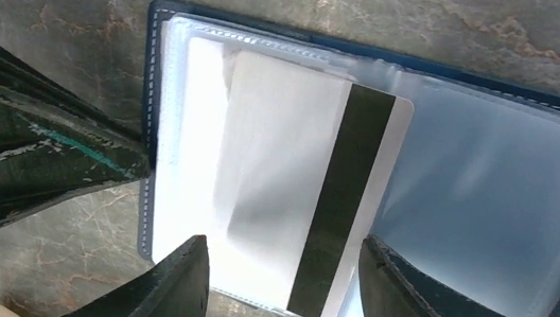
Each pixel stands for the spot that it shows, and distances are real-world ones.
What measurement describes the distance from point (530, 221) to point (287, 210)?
73 millimetres

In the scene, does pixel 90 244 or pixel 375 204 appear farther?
pixel 90 244

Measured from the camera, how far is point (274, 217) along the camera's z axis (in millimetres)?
155

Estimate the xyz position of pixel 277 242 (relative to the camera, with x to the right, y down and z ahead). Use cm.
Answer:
(-0.1, 2.9, 15.8)

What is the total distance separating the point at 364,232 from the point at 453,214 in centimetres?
2.8

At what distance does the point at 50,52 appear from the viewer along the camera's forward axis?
0.18 meters

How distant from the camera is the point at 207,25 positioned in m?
0.15

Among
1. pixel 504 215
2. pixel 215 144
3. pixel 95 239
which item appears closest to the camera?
pixel 504 215

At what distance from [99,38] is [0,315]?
0.549 feet

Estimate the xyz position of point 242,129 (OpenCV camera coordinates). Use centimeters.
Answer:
(-1.2, -0.9, 15.1)

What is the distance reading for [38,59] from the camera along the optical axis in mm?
189

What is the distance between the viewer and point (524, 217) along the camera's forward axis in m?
0.13

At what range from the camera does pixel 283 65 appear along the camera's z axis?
141 mm

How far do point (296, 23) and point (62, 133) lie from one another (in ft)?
0.27

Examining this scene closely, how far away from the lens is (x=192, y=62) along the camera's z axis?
5.96 inches

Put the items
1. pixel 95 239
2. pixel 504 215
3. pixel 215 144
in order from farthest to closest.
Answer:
pixel 95 239
pixel 215 144
pixel 504 215

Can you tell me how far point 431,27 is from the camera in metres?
0.13

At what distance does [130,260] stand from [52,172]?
6.6 centimetres

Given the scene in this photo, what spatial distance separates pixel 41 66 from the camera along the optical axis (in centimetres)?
18.9

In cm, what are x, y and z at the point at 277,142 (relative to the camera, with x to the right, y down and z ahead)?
(-0.1, -0.5, 14.7)

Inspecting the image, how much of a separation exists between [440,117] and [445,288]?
0.05 meters

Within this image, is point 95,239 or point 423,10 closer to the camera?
point 423,10
